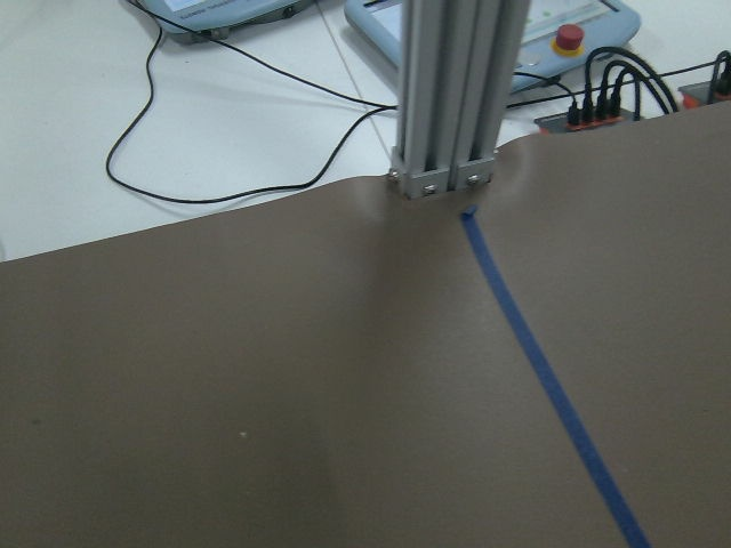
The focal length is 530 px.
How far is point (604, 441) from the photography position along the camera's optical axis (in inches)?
10.63

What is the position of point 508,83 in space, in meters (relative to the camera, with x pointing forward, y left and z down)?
(0.307, -0.083, -0.112)

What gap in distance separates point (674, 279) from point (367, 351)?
18.8 centimetres

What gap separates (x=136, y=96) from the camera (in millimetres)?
555

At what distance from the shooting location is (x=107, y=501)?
0.860 ft

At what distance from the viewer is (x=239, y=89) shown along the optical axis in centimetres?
55.7

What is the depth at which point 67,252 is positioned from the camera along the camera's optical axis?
33.6 cm

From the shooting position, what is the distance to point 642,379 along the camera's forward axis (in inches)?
11.24

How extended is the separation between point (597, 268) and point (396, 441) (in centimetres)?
16.0

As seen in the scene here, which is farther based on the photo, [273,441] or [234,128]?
[234,128]

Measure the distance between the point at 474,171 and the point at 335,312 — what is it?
0.437 feet

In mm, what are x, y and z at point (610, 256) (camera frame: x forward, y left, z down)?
(325, -150, -12)

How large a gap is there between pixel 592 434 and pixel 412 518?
0.101 m

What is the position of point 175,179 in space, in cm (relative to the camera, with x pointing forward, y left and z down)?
(47.7, 17.1, -8.7)

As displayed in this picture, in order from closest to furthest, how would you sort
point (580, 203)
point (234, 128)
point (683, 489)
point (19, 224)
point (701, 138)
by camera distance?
point (683, 489) → point (580, 203) → point (701, 138) → point (19, 224) → point (234, 128)

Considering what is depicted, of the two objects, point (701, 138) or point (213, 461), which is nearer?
point (213, 461)

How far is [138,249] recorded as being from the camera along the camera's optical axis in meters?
0.338

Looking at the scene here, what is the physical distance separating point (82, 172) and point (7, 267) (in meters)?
0.188

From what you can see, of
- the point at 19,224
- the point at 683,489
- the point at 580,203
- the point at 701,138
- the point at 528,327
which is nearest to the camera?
the point at 683,489

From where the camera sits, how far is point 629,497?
0.841ft

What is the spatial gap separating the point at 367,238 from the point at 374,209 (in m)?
0.023

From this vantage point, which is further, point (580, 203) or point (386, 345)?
point (580, 203)

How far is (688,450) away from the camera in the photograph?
0.266 meters
